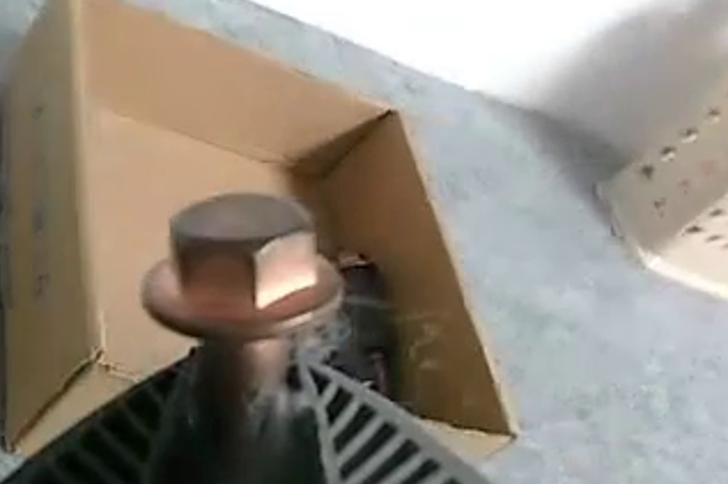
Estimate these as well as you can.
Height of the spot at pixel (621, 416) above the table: 0.0 centimetres.
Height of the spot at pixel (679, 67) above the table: 7.3 centimetres.
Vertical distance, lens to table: 23.4 centimetres.
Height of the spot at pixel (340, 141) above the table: 2.7 centimetres.
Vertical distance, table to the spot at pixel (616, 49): 6.5 centimetres.
